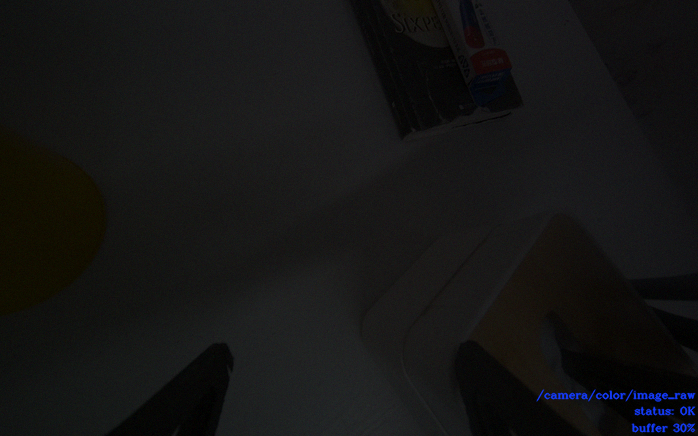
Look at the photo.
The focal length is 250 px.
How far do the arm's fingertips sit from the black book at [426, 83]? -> 9.0 in
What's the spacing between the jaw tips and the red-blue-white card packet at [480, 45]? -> 11.2 in
